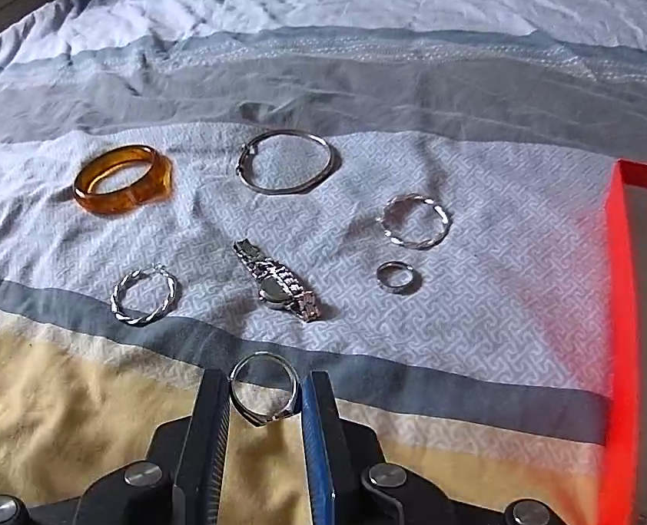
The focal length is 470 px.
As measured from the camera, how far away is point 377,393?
20.2cm

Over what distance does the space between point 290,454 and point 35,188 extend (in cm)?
31.7

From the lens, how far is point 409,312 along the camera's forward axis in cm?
23.1

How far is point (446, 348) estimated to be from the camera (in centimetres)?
21.4

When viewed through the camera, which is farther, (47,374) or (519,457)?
(47,374)

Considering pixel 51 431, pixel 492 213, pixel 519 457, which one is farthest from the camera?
pixel 492 213

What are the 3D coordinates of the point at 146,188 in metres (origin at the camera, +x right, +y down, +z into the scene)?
(-0.127, -0.054, 0.322)

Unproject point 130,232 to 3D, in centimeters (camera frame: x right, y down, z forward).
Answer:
(-12.6, -2.0, 29.2)

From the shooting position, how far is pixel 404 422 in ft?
0.63

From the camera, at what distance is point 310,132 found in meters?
0.35

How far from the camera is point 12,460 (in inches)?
7.12

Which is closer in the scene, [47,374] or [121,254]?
[47,374]

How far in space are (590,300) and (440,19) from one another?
0.43 m

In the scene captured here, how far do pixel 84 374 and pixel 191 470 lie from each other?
0.17 m

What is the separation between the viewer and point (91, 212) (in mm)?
314

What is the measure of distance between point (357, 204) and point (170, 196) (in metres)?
0.13

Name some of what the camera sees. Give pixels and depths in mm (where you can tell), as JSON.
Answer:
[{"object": "twisted silver hoop", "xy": [145, 298]}, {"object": "red box", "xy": [620, 355], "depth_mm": 176}, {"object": "amber bangle", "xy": [124, 183]}, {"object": "little ring", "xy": [397, 276]}, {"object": "watch", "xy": [278, 282], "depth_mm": 254}, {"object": "large silver bangle", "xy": [287, 161]}]

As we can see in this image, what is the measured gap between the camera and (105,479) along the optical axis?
7.1 centimetres
